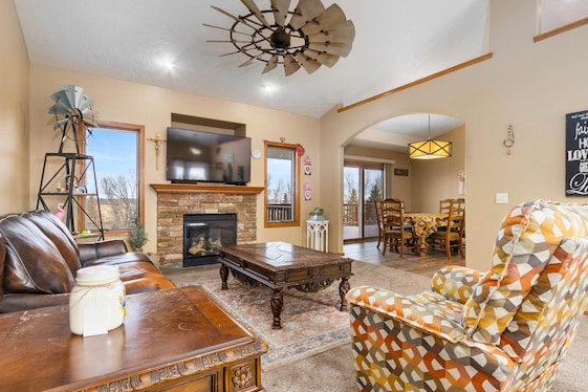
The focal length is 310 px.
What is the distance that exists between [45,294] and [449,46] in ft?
16.4

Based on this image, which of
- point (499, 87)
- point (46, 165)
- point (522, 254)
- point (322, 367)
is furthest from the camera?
point (46, 165)

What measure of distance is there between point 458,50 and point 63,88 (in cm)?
503

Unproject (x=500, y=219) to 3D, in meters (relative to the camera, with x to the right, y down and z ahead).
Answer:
(2.34, 0.27, 3.40)

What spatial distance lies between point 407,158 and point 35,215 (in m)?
8.72

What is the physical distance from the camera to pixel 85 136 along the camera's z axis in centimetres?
437

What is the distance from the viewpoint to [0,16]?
2633mm

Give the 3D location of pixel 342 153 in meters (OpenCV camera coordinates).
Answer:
(0.93, -0.80, 5.87)

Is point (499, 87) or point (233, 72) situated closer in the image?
point (499, 87)

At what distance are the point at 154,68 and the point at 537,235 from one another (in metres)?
4.81

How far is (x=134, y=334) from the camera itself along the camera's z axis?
90 centimetres

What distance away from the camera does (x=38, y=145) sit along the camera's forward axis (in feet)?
13.4

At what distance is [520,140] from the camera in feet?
10.7

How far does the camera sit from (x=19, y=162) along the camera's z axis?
3403mm

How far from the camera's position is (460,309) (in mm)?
1621

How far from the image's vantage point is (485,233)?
3524 mm

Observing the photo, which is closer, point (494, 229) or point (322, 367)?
point (322, 367)

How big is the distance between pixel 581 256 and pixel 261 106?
5281 millimetres

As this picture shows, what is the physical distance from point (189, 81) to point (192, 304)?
14.5ft

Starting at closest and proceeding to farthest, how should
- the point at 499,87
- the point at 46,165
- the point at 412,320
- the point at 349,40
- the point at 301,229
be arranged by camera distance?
the point at 412,320 → the point at 349,40 → the point at 499,87 → the point at 46,165 → the point at 301,229

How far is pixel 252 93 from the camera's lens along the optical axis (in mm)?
5299

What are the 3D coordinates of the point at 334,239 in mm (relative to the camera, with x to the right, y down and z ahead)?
(807, 855, 5986)

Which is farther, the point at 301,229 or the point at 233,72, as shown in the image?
the point at 301,229
